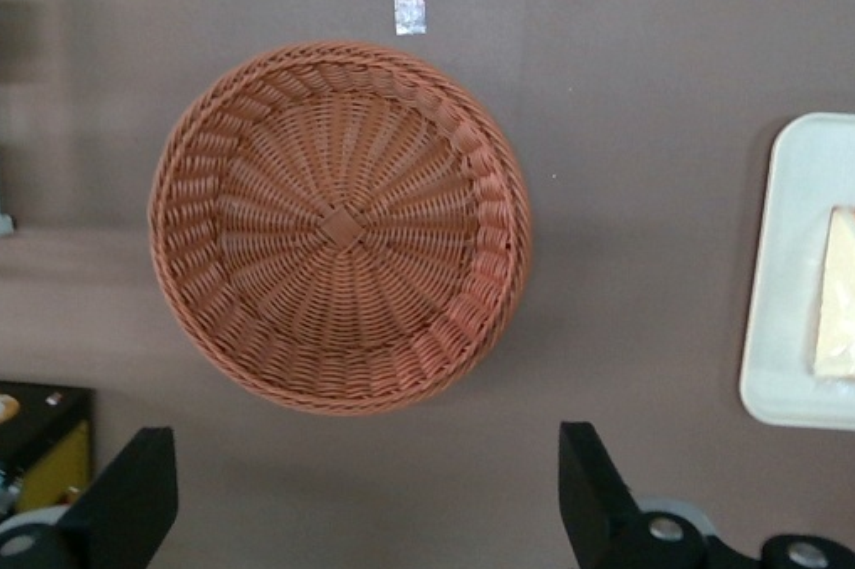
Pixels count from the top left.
**Question:** Does the reddish-brown woven basket seen at (341,207) fit in 600 mm of space side to side?
**Answer:** yes

**Question:** Can you tell how far the reddish-brown woven basket seen at (341,207) is from the camera?
**Answer:** 538 mm

